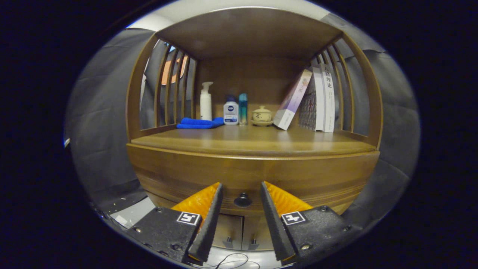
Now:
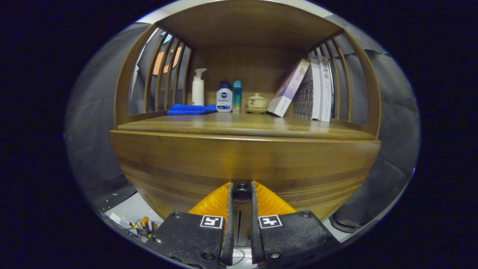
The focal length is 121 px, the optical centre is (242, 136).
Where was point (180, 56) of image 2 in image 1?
[186, 67]
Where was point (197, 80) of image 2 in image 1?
[204, 94]
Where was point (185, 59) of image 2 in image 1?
[191, 70]
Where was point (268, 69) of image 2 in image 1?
[272, 79]
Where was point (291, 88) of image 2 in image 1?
[294, 101]
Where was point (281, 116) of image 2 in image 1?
[285, 129]
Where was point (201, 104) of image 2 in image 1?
[209, 117]
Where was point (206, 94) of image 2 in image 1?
[214, 107]
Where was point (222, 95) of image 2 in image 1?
[229, 108]
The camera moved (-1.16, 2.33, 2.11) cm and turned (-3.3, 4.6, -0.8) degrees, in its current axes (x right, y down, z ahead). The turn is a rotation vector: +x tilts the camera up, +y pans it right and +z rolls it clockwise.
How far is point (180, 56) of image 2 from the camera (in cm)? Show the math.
Same point in image 1: (186, 67)
Lens distortion: too large to triangulate
Estimated depth ≈ 36.4 cm
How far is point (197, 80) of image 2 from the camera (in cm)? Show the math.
Same point in image 1: (204, 94)
Lens distortion: too large to triangulate
Estimated depth ≈ 40.6 cm
